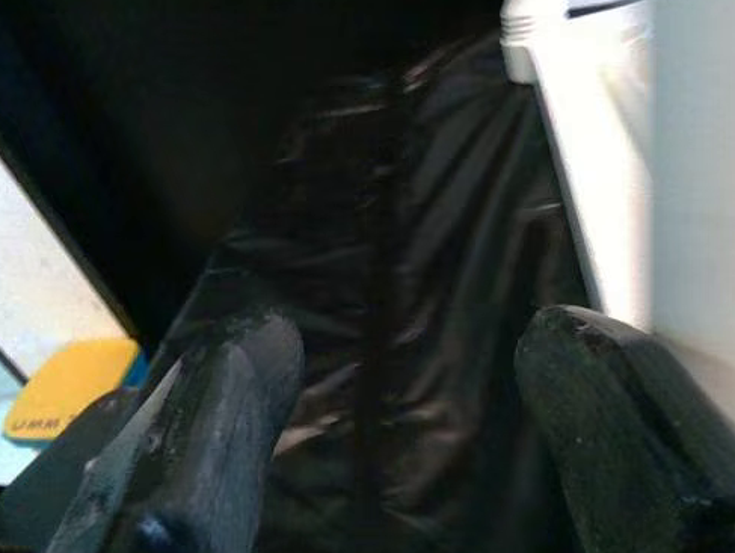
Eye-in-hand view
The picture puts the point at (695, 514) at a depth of 6.1 centimetres.
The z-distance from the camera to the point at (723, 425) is 6.6 centimetres.
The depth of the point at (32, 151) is 84.9 centimetres.
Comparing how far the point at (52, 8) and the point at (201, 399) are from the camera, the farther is the point at (52, 8).
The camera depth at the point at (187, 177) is 85.7 centimetres.
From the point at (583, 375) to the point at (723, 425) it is 1.9 centimetres.
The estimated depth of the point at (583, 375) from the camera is 8.2 centimetres.
